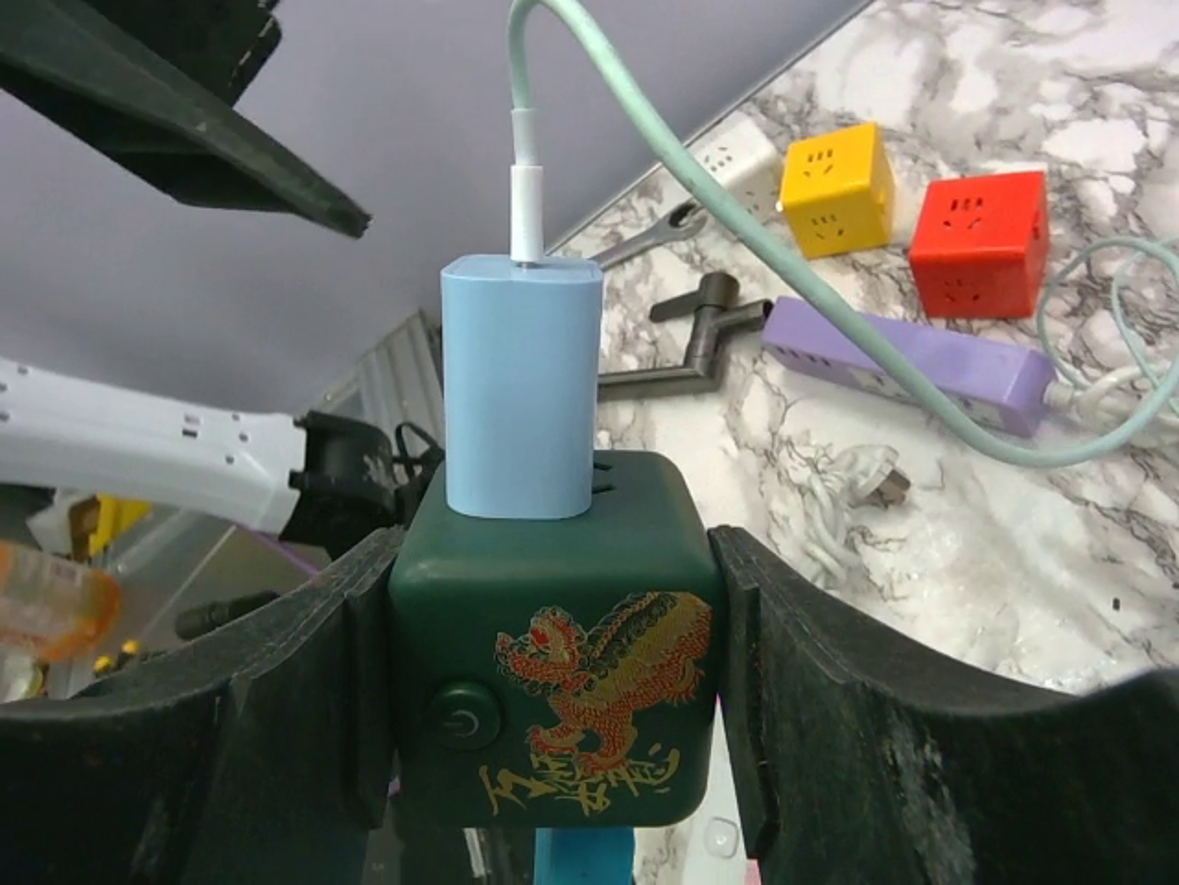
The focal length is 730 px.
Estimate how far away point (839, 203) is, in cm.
46.2
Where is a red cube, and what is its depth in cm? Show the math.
Pixel: (980, 240)
Edge pixels: (978, 177), (978, 318)
Size in pixels = 318 - 177 = 141 px
Physical size ≈ 7.8 cm
Depth = focal length · physical size / size in pixels = 730 · 7.8 / 141 = 40.4 cm
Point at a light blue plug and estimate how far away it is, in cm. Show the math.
Pixel: (522, 327)
Edge pixels: (444, 387), (595, 387)
Size in pixels = 595 - 444 = 151 px
Physical size ≈ 2.5 cm
Depth = focal length · physical size / size in pixels = 730 · 2.5 / 151 = 12.1 cm
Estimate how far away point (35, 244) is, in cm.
58.9
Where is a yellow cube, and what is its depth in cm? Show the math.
Pixel: (837, 176)
Edge pixels: (823, 136), (851, 249)
Size in pixels = √((851 - 823)² + (249 - 136)²) = 116 px
Physical size ≈ 7.6 cm
Depth = focal length · physical size / size in pixels = 730 · 7.6 / 116 = 47.8 cm
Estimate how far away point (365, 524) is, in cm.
47.7
